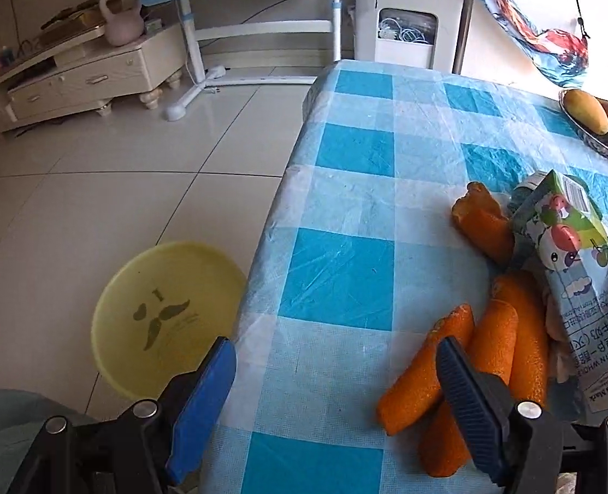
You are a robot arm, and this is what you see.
Determine whether point (207,201) is positioned at a distance of less than 200 centimetres from the camera.

Yes.

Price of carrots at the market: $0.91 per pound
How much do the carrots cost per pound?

The carrots cost $0.91 per pound.

How far does the camera sit from the yellow basin near (166,315) (centimetres)? A rough figure will do. Say it as you would aloud.

Fifty-one centimetres.

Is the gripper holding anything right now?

Nothing clearly in its grip

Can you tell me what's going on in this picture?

A two-fingered gripper hovers at the edge of a table with a checked cloth, where several carrots lie beside a printed carton, with a tiled floor and furniture beyond.

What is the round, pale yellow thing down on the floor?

It is a plastic basin with a simple face-like design showing on it.

When you look at this picture and think about how far things are from the camera, which would you say is nearer, point (521,12) or the milk carton near (592,304)?

The milk carton near (592,304).

